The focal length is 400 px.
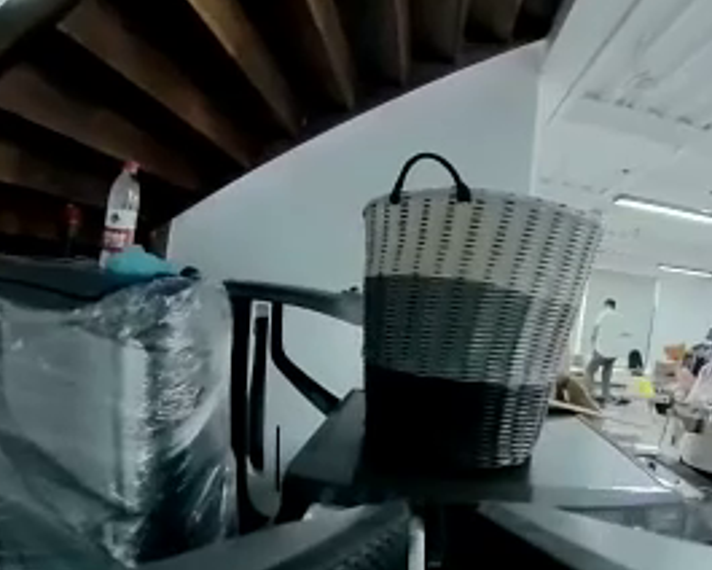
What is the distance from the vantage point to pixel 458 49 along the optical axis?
5.804 ft

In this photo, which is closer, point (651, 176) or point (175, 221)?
point (175, 221)

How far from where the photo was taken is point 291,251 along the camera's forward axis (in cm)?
206.5

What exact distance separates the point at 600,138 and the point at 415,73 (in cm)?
166.2

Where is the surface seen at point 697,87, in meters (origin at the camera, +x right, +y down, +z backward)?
(2.045, -1.276, -1.826)

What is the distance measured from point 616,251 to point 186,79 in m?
4.05

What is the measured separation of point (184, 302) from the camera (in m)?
0.79

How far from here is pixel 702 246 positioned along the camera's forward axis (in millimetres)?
3486

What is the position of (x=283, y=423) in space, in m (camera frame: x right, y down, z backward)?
(-0.277, 0.507, -1.471)

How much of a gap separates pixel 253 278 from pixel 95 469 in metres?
1.52

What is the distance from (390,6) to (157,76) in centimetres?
84.2

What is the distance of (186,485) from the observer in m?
0.80

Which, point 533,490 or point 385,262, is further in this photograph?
point 385,262

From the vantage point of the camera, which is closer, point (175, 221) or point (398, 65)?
point (398, 65)

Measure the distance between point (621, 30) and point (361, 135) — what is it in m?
1.33

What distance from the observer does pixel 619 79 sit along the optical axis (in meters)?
2.06

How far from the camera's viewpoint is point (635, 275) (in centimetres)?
365.6

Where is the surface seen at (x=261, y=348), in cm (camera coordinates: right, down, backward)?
(-34.1, 22.5, -146.9)

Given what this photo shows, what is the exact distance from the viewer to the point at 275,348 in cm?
145.4

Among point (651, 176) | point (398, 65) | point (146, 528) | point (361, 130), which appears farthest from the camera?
point (651, 176)

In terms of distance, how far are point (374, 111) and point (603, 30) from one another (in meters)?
1.16

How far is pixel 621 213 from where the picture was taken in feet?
11.96

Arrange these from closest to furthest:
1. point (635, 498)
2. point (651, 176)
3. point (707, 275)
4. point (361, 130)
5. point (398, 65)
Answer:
point (635, 498) < point (398, 65) < point (361, 130) < point (651, 176) < point (707, 275)
